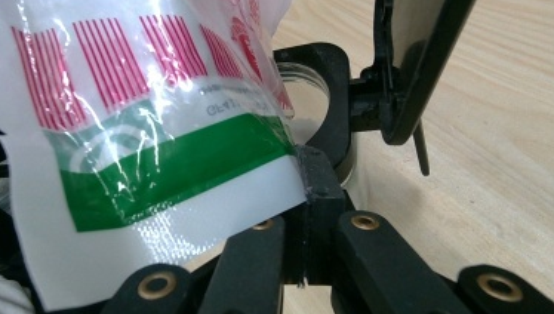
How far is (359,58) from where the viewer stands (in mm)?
249

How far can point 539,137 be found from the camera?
0.180 metres

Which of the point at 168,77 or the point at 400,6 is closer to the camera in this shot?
the point at 168,77

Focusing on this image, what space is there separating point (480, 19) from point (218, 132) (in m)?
0.240

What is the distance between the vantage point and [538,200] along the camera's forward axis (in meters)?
0.165

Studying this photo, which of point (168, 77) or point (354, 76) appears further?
point (354, 76)

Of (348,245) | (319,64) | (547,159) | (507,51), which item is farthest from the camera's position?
(507,51)

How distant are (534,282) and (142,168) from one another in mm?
173

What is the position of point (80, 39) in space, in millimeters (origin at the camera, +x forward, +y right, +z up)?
(76, -48, 29)

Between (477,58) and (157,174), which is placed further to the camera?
(477,58)

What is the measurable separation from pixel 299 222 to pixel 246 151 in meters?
0.022

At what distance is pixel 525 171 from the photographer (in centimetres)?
17.3

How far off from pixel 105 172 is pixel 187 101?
2.6 centimetres

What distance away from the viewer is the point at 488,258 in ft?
0.521

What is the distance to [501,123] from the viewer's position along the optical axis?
19.0 centimetres

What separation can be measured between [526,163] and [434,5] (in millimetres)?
158

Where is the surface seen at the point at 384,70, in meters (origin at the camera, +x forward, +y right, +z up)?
(0.124, 0.041, 0.033)

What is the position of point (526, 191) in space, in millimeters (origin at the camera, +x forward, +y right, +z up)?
(168, 127, -18)

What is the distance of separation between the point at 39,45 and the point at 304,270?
0.284ft

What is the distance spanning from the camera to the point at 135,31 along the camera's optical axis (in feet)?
0.251

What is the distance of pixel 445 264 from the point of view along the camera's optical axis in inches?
6.40

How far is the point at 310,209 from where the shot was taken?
0.080m

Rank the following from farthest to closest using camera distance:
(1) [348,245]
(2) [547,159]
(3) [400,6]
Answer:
(2) [547,159] > (3) [400,6] > (1) [348,245]
